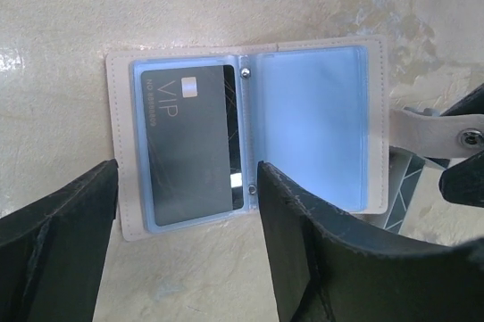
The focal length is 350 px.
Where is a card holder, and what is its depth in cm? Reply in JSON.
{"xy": [198, 113], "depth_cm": 19.3}
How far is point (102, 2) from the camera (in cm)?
18.3
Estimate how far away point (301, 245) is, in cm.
8.3
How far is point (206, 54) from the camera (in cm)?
20.2
